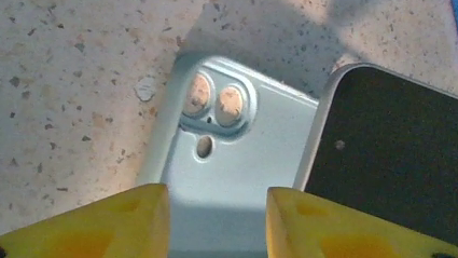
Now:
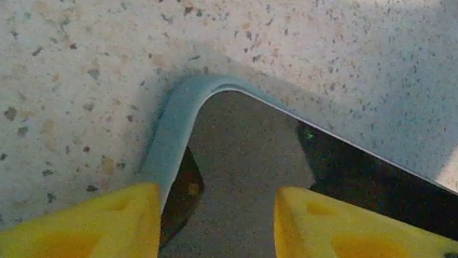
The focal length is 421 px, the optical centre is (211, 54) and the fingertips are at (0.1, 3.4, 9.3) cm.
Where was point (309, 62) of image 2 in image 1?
[278, 26]
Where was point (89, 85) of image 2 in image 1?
[77, 56]
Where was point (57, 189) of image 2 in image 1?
[58, 139]
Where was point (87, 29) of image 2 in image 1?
[71, 11]
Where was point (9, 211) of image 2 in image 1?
[20, 156]
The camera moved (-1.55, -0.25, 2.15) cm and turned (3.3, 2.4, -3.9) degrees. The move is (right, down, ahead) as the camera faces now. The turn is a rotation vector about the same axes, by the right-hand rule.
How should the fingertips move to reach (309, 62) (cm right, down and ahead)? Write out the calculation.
Match in image 1: (278, 26)
Lens distortion: small
Without the rotation = (278, 26) rotated by (-3.3, -2.4, 3.9) degrees = (261, 54)
Shift in x = 261 - 309 = -48 px
Pixels from centre = 261 - 211 = 50 px
Depth = (focal length * move right - pixels from centre * move ahead) / shift = (421 * (-1.55) - 50 * 2.15) / (-48) = (-652.55 - 107.5) / (-48) = -760.05 / (-48) = 15.8 cm
Right of the camera = (x - centre x) * depth / focal length = (309 - 211) * 15.8 / 421 = 3.7 cm
Down from the camera = (y - centre y) * depth / focal length = (62 - 54) * 15.8 / 421 = 0.3 cm
From the fingertips = (right, down, depth) - fingertips = (3.7, 0.3, 15.8) - (0.1, 3.4, 9.3) = (3.6, -3.1, 6.5) cm
If I closed now, would that point be between the fingertips? no
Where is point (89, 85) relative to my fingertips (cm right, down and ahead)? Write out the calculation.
Match in image 1: (77, 56)
Lens distortion: small
Without the rotation = (77, 56) rotated by (-3.3, -2.4, 3.9) degrees = (56, 71)
Shift in x = 56 - 89 = -33 px
Pixels from centre = 56 - 211 = -155 px
Depth = (focal length * move right - pixels from centre * move ahead) / shift = (421 * (-1.55) - (-155) * 2.15) / (-33) = (-652.55 - (-333.25)) / (-33) = -319.3 / (-33) = 9.7 cm
Right of the camera = (x - centre x) * depth / focal length = (89 - 211) * 9.7 / 421 = -2.8 cm
Down from the camera = (y - centre y) * depth / focal length = (85 - 54) * 9.7 / 421 = 0.7 cm
From the fingertips = (right, down, depth) - fingertips = (-2.8, 0.7, 9.7) - (0.1, 3.4, 9.3) = (-2.9, -2.7, 0.4) cm
If I closed now, would that point be between the fingertips? no
